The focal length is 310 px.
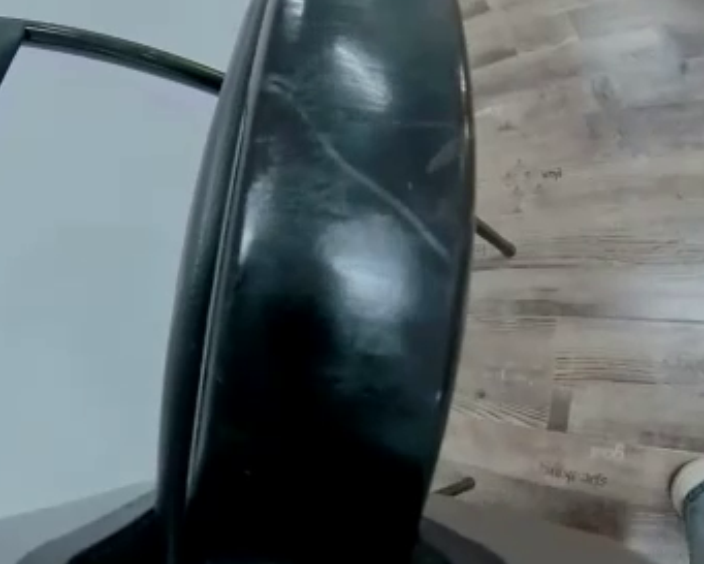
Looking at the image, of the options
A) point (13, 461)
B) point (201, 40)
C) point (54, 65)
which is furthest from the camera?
point (201, 40)

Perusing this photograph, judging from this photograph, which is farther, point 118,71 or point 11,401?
point 118,71

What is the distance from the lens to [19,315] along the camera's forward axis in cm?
32.3

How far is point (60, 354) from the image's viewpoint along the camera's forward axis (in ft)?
1.219

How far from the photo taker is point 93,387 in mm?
411

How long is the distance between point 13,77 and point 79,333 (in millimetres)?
531

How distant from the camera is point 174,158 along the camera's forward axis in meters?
0.577

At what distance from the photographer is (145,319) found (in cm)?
50.3

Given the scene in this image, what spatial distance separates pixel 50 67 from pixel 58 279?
0.447 metres

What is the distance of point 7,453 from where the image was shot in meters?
0.263

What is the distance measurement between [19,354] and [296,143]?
59.9cm

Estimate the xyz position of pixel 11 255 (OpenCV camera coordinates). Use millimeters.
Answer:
(-548, -67, 320)

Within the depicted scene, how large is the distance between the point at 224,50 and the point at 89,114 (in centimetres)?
42.1

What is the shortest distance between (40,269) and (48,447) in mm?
327

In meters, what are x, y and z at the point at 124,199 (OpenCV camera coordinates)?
(-0.422, -0.175, 0.489)

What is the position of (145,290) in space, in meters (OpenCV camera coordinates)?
(-0.391, 0.008, 0.509)

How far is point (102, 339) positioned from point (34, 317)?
0.131 metres

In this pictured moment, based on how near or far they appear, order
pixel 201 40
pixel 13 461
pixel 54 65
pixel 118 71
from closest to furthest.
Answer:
pixel 13 461 < pixel 54 65 < pixel 118 71 < pixel 201 40

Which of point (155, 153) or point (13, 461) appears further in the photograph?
point (155, 153)

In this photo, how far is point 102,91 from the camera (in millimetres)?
459

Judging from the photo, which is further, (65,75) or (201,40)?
(201,40)

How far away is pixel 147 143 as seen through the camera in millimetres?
533

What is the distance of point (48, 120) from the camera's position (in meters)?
0.376
